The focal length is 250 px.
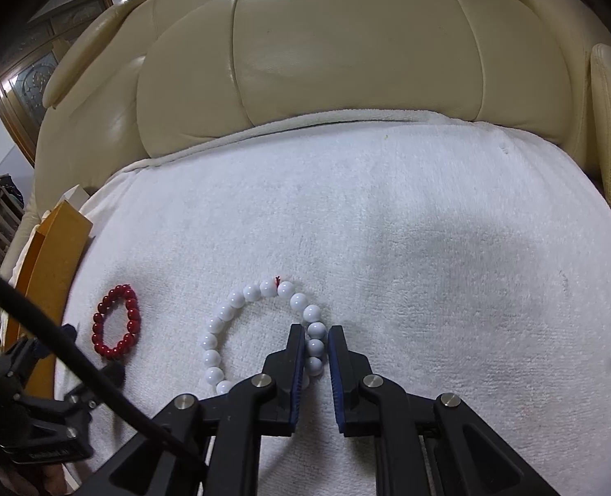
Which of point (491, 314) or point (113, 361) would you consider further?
point (113, 361)

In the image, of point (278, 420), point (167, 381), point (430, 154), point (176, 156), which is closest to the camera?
point (278, 420)

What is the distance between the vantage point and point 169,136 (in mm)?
307

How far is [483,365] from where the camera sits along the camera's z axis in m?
0.08

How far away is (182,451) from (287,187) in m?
0.17

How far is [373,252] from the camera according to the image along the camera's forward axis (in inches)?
5.38

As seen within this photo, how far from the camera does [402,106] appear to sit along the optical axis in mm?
222

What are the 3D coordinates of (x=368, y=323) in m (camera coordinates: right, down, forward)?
(0.030, 0.036, 0.114)

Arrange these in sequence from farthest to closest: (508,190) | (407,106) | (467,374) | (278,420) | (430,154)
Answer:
(407,106)
(430,154)
(508,190)
(467,374)
(278,420)

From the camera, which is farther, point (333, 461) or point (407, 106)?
point (407, 106)

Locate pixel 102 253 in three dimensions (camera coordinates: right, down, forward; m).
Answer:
(-0.231, 0.001, 0.218)

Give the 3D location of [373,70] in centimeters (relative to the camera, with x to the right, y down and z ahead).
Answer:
(6.8, -18.6, 20.7)

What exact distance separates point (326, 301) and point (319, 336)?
0.02 metres

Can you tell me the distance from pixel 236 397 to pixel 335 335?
5.2 centimetres

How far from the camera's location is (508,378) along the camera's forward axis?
0.07m

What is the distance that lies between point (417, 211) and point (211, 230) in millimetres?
143

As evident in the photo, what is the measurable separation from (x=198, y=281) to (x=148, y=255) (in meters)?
0.07

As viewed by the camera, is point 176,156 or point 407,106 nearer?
point 407,106

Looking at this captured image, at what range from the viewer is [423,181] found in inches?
6.28

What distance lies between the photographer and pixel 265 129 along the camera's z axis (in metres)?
0.26

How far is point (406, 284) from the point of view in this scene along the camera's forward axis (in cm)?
12.1

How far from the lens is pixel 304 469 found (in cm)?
7.8

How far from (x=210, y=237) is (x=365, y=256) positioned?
109 mm
